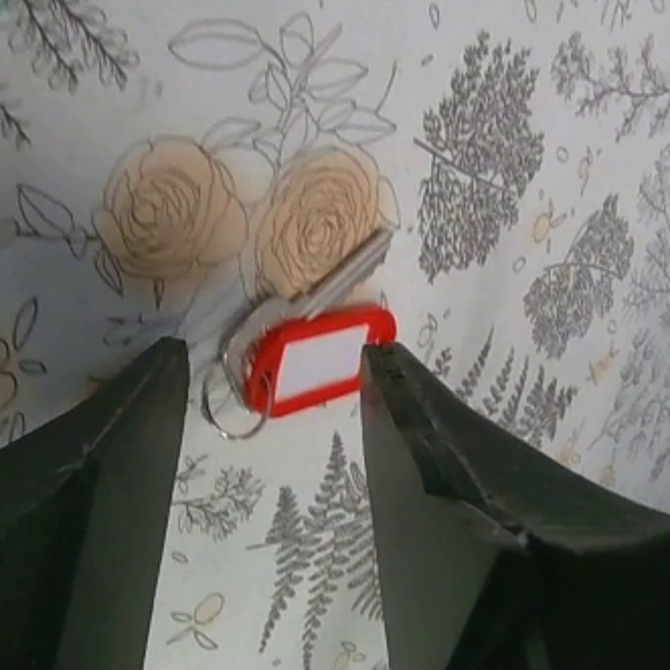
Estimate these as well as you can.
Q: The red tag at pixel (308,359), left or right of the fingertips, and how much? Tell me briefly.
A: 8 millimetres right.
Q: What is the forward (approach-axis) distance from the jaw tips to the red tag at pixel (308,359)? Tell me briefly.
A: Around 15 millimetres to go.
